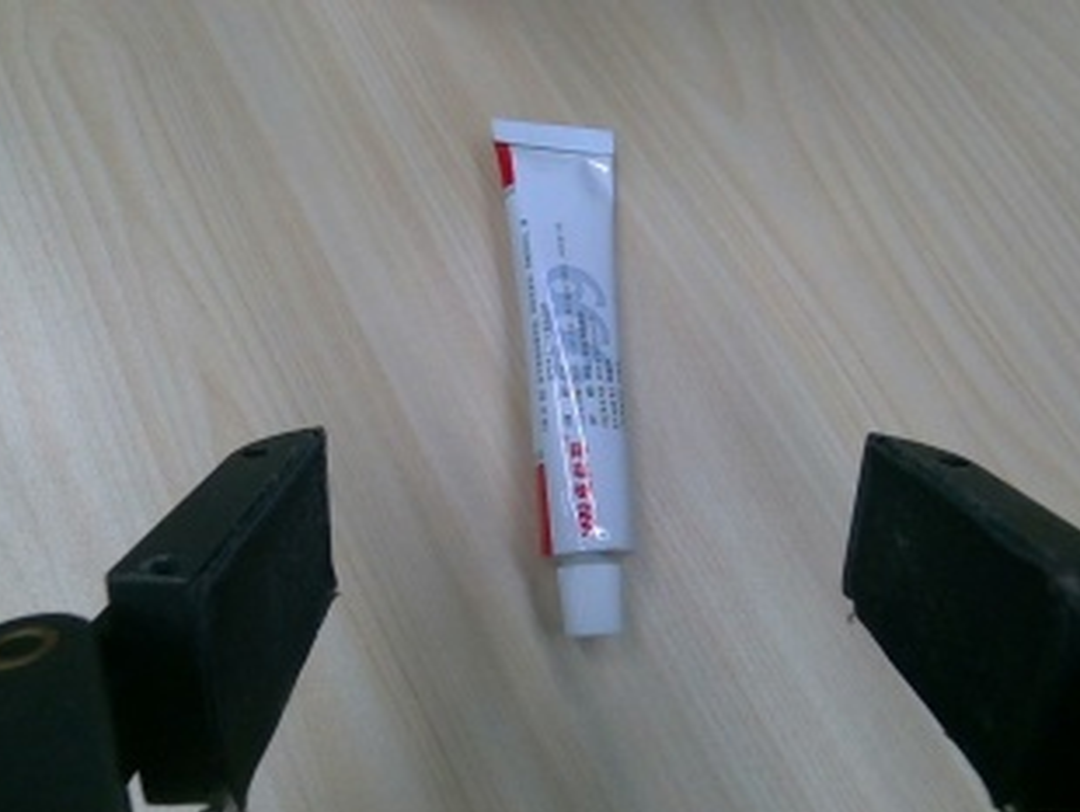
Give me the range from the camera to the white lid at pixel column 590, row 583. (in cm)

17.0

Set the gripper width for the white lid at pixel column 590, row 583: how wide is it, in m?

0.013

